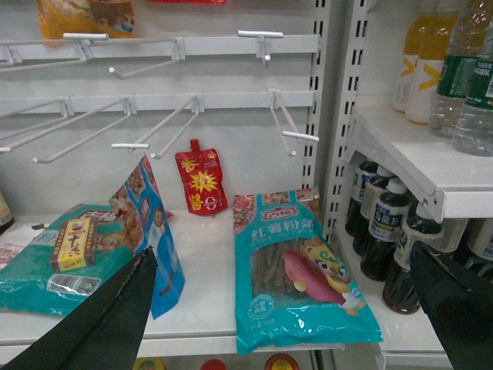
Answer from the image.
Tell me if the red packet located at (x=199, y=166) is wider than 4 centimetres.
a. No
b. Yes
b

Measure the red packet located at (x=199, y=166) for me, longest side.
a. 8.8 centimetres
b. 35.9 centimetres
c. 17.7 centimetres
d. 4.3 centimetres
c

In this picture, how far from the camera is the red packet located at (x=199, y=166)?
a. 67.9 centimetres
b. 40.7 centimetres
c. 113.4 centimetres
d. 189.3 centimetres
a

